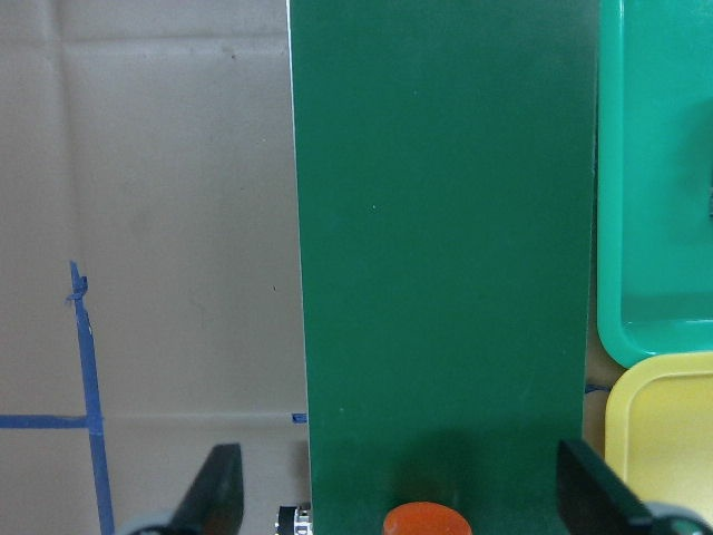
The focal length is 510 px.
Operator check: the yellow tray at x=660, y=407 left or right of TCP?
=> Going by the photo, right.
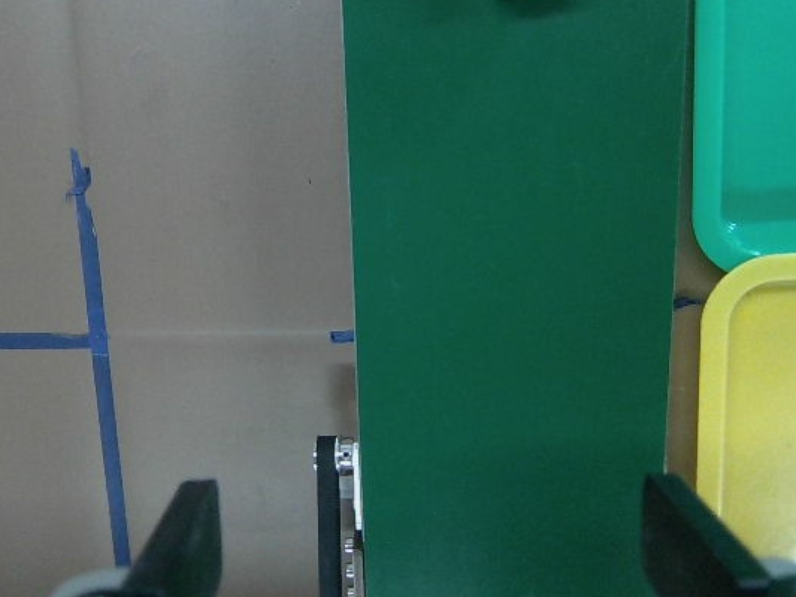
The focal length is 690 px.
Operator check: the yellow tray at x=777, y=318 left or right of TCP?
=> Going by the photo, right.
